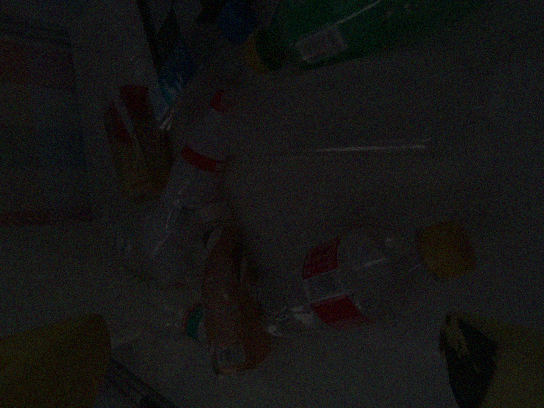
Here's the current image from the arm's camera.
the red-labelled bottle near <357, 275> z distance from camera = 7.7 in.
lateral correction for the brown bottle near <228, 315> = Left.
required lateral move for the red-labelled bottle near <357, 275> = Right.
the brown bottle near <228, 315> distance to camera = 11.9 in.
